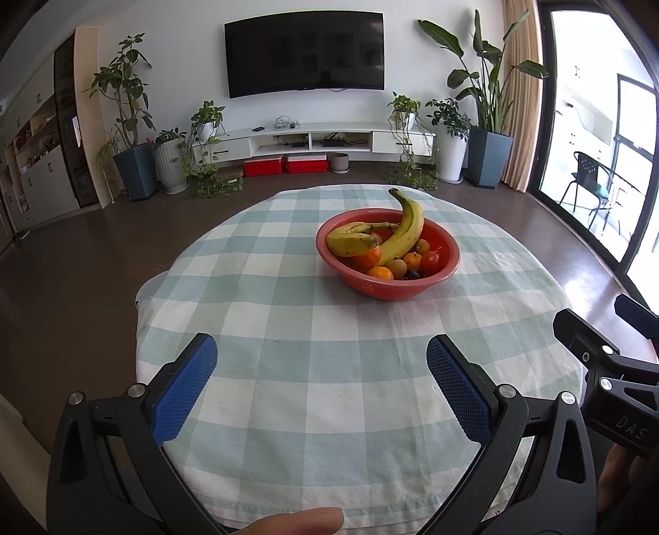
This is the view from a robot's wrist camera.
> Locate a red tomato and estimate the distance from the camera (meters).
(431,261), 0.31m
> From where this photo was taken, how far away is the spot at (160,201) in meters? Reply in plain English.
It's roughly 1.92m from the lens.
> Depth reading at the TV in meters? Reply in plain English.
Its depth is about 1.55m.
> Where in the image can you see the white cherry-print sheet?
I don't see the white cherry-print sheet anywhere in the frame.
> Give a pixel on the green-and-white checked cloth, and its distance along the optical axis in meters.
(309,371), 0.24m
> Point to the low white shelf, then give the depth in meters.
(313,140), 2.02m
